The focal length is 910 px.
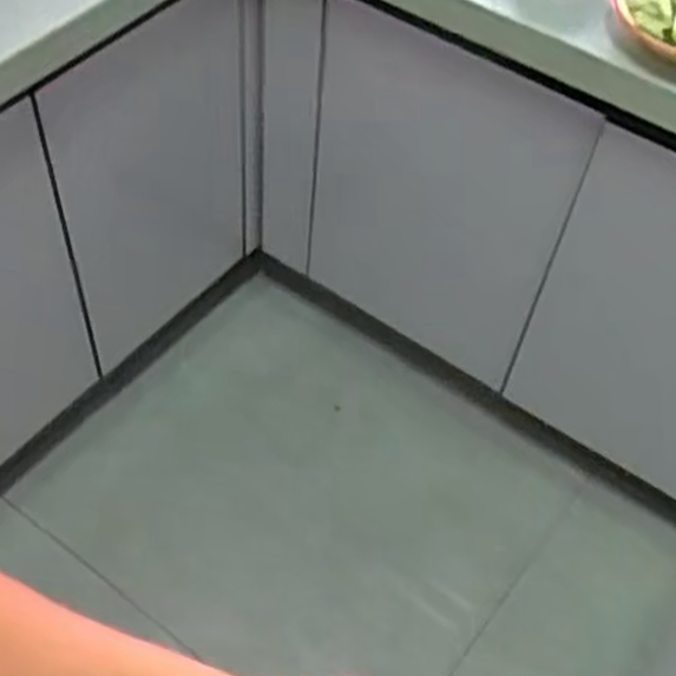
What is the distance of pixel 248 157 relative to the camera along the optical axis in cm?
155.4

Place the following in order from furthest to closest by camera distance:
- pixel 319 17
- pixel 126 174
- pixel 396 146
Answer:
1. pixel 126 174
2. pixel 396 146
3. pixel 319 17

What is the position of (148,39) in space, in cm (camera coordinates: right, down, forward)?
(-29.1, -45.2, 140.8)

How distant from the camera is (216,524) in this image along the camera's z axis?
1626 millimetres

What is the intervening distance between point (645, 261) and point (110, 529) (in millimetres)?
1007

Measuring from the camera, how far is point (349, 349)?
173.3 centimetres

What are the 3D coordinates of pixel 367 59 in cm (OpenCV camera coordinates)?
(3.9, -39.0, 131.7)

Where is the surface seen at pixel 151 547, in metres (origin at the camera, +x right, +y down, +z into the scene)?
(-0.338, 0.381, 1.611)

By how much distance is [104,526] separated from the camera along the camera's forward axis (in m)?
1.617

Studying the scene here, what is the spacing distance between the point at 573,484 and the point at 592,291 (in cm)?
37.1

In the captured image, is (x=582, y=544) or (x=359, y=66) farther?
(x=582, y=544)

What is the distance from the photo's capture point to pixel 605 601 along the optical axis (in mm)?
1513

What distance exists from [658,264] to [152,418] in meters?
0.911

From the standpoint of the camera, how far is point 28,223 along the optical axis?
53.56 inches

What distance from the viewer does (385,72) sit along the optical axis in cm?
132.8

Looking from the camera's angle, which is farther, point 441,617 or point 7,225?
point 441,617

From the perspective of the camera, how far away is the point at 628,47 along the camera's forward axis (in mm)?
1076

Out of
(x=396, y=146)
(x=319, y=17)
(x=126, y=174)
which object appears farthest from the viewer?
(x=126, y=174)

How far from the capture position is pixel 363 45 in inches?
51.18

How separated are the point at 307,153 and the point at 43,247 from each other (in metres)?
0.453

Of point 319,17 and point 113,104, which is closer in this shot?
point 319,17

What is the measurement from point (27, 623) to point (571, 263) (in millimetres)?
1178

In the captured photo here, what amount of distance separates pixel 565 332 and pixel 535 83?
50.1 centimetres
